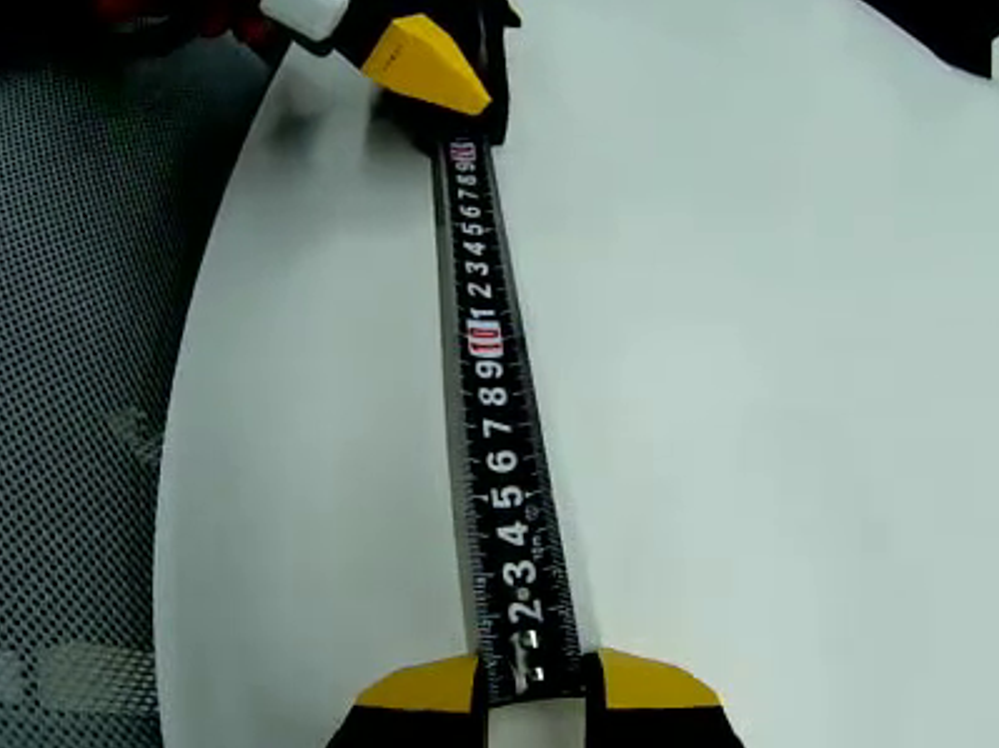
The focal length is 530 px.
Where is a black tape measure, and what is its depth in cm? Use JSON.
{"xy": [529, 656], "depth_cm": 10.8}
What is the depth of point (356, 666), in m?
0.122
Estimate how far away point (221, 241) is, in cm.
19.8
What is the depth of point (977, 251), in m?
0.188
